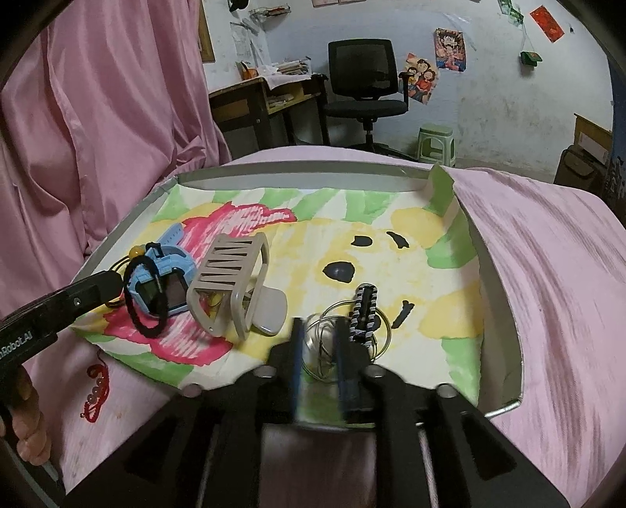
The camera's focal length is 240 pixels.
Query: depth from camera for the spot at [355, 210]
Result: 22.7 centimetres or so.
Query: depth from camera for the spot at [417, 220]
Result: 20.6 centimetres or so.
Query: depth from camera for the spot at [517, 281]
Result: 14.4 centimetres or so.
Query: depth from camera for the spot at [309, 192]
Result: 26.1 centimetres or so.
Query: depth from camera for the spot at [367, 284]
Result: 15.8 centimetres or so.
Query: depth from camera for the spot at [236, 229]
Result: 21.7 centimetres or so.
